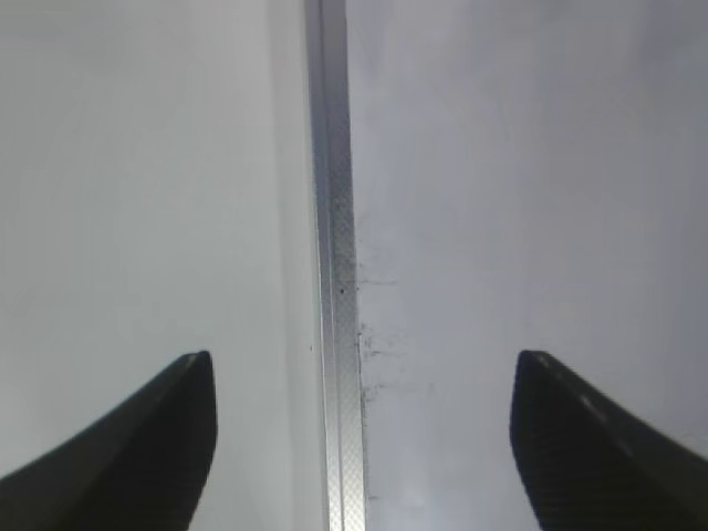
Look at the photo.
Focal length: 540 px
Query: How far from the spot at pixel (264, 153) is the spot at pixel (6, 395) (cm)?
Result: about 15.2 cm
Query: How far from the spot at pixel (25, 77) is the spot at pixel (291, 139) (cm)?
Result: about 11.0 cm
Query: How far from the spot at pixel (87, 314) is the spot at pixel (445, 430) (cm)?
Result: about 16.5 cm
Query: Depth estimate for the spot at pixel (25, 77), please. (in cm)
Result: about 22.4 cm
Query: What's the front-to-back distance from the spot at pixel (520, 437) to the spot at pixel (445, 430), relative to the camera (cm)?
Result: about 13.4 cm
